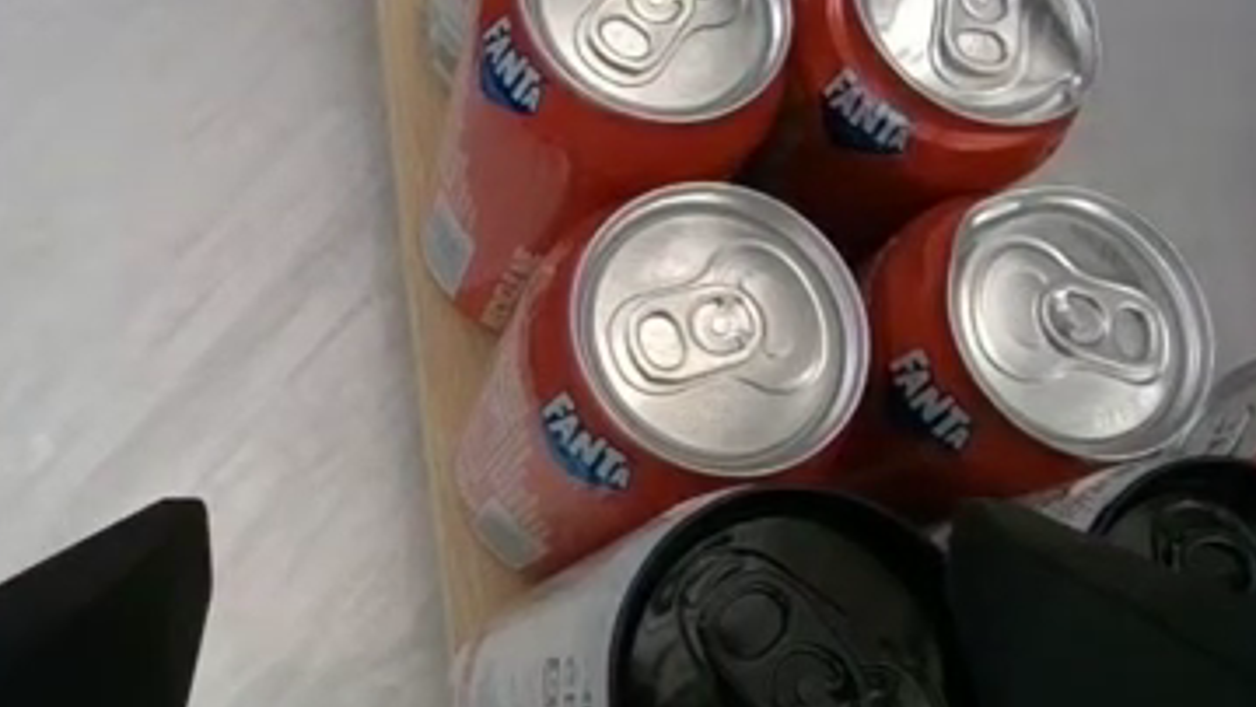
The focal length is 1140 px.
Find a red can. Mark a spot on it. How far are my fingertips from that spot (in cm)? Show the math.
Where the fingertips would meet: pixel (569, 545), depth: about 11.0 cm
Red can: pixel (621, 78), depth: about 21.0 cm
Ahead = object depth - fingertip depth = 21.0 - 11.0 = 10.0 cm
Right of the fingertips: about 1.9 cm
Down from the fingertips: about -6.9 cm
Straight-line distance = sqrt(ahead^2 + right^2 + down^2) = sqrt(10.0^2 + 1.9^2 + (-6.9)^2) = 12.3 cm
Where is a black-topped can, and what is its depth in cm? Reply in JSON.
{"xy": [715, 701], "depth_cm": 14.6}
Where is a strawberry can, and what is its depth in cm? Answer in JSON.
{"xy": [676, 376], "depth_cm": 19.3}
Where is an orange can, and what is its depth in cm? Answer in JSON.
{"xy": [1040, 369], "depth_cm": 20.2}
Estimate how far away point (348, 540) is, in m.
0.34
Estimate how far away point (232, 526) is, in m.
0.33
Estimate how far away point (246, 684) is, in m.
0.32
